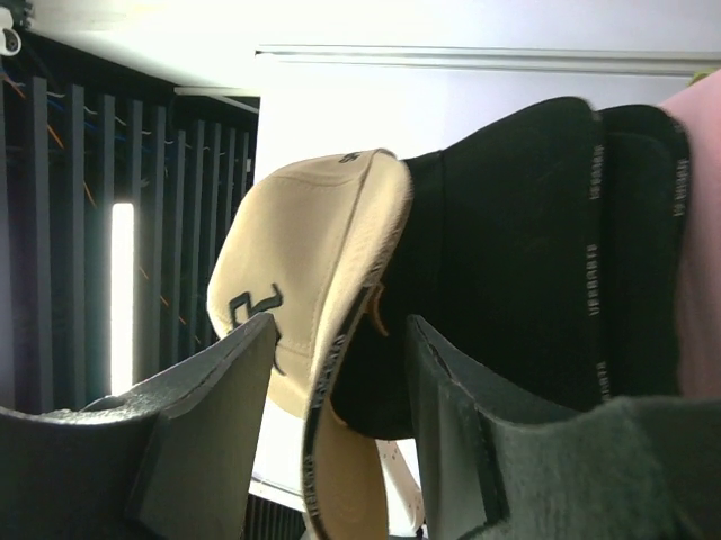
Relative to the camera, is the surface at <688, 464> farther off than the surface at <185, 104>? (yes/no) No
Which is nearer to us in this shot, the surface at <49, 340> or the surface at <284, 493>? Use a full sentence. Of the surface at <49, 340> and the surface at <284, 493>, the camera is closer to the surface at <284, 493>.
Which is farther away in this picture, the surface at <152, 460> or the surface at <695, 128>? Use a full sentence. Depth comparison of the surface at <152, 460> and the surface at <695, 128>: the farther is the surface at <695, 128>.
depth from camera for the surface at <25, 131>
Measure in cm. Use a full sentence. The surface at <25, 131> sits 159.7 centimetres from the camera.
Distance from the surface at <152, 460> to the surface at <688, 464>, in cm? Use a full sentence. distance from the surface at <688, 464> to the surface at <152, 460> is roughly 6.3 centimetres
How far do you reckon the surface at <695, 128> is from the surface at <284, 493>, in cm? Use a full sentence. The actual distance between the surface at <695, 128> and the surface at <284, 493> is close to 116.0 centimetres.
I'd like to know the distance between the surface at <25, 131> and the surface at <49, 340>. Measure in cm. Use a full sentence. In the real scene, the surface at <25, 131> and the surface at <49, 340> are separated by 83.1 centimetres, point to point.
